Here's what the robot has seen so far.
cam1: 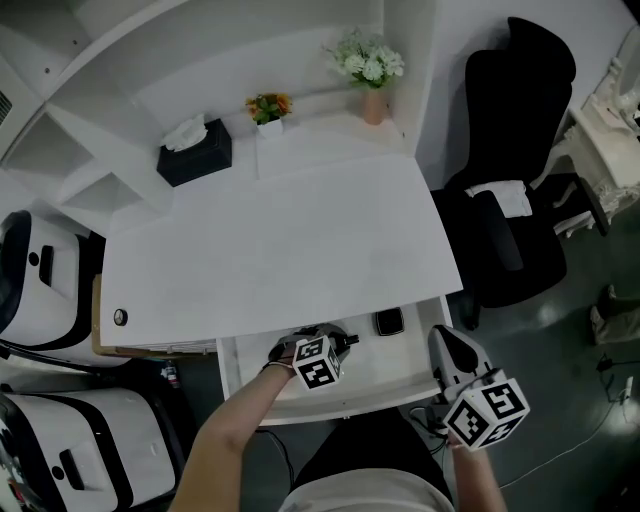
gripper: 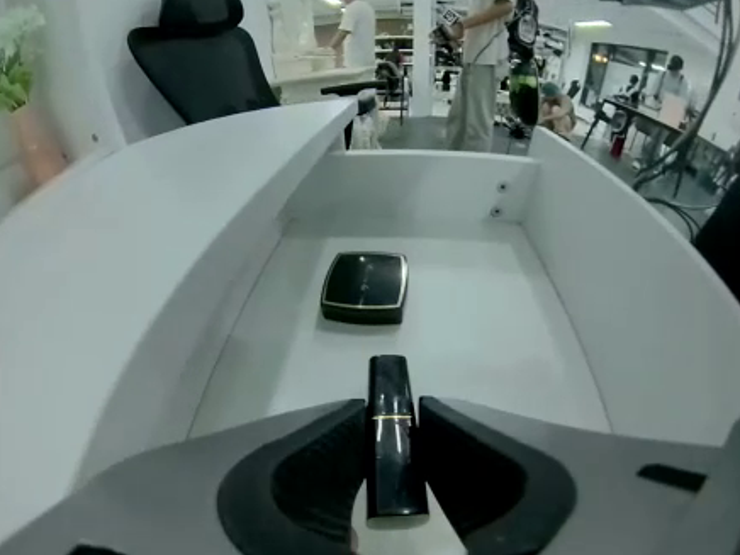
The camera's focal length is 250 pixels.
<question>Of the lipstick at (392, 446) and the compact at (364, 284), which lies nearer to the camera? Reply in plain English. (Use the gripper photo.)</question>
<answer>Of the lipstick at (392, 446) and the compact at (364, 284), the lower depth value goes to the lipstick.</answer>
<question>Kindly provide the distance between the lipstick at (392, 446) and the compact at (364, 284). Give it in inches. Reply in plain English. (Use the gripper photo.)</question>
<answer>From the lipstick at (392, 446) to the compact at (364, 284) it is 4.8 inches.</answer>
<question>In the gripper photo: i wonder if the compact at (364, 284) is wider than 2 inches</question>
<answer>Yes</answer>
